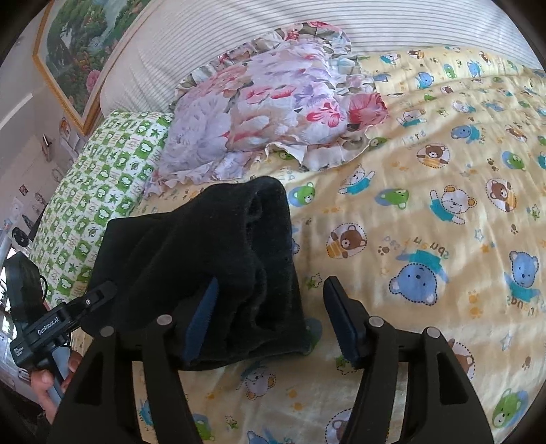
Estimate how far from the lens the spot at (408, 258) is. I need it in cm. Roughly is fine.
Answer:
10
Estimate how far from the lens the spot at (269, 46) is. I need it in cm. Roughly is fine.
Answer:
28
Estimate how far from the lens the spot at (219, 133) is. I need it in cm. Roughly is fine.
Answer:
27
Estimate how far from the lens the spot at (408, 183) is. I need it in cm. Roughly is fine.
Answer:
13
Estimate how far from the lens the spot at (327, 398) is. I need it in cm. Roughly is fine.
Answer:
8
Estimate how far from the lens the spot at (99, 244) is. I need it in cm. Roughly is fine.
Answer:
35
